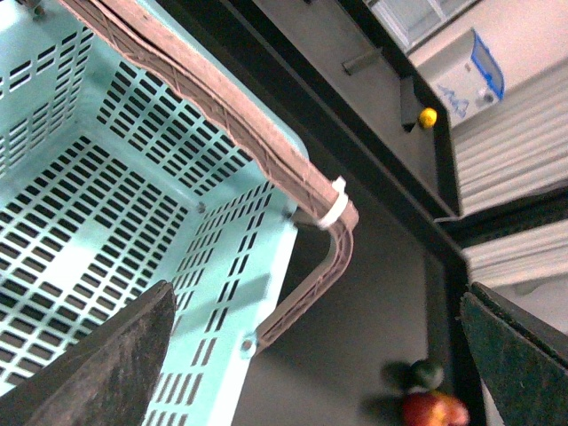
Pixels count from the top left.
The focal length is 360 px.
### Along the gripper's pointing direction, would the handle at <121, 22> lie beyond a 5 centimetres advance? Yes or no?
Yes

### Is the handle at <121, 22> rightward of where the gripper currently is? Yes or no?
No

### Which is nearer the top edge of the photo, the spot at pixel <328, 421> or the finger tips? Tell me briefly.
The finger tips are nearer the top of the photo than the spot at pixel <328, 421>.

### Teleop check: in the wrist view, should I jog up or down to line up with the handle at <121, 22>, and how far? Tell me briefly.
6.6 centimetres up.

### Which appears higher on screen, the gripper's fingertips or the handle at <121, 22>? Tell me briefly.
In the photo, the handle at <121, 22> appears higher than the gripper's fingertips.

